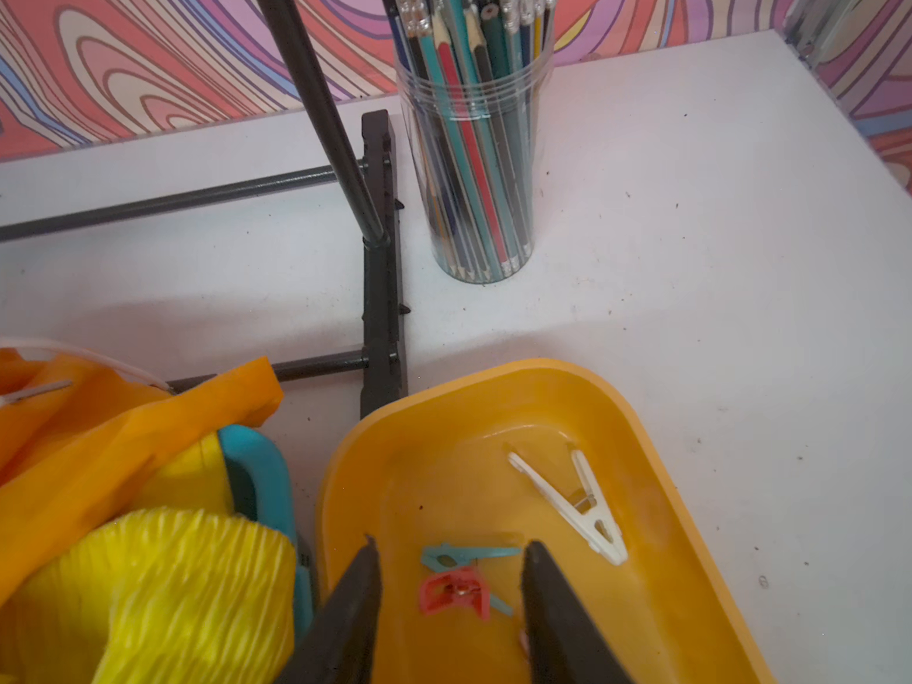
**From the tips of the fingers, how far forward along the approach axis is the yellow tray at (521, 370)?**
122 millimeters.

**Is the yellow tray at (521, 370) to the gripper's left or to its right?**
Right.

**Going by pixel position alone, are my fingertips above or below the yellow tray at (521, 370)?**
Below.

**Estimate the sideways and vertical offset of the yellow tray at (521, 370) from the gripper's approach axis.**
Right 35 millimeters, down 20 millimeters.

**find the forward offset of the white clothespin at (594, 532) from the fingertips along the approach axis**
92 millimeters.

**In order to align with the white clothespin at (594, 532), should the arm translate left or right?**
Right.

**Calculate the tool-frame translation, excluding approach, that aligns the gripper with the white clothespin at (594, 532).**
Right 78 millimeters, down 101 millimeters.

